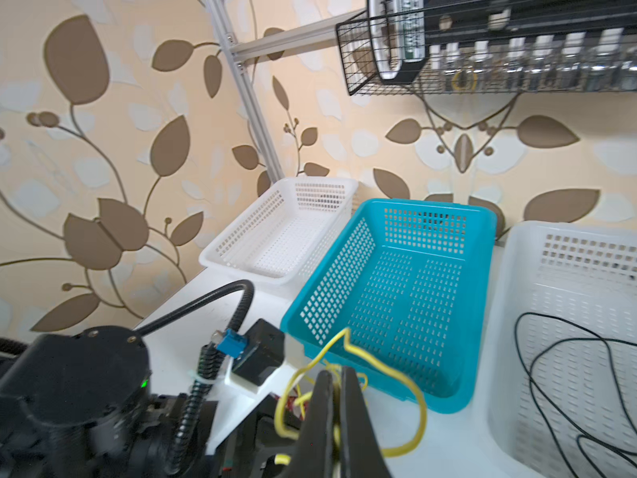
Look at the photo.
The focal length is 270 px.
- From the camera, how far is the spot at (563, 280)?
- ~0.41 m
- From the camera, how far is the spot at (179, 435)?
- ~0.20 m
- From the camera, how far is the spot at (497, 163)?
- ~0.48 m
- From the camera, how far is the spot at (207, 205)?
- ~0.80 m
- From the camera, how far is the spot at (169, 188)?
- ~0.71 m
- From the camera, how far is the spot at (460, 428)?
- ~0.34 m
- Please give distance of the spot at (256, 166) from the spot at (497, 163).
- ~0.68 m
- Give the depth of the spot at (256, 166) relative to the camera.
- ~0.89 m
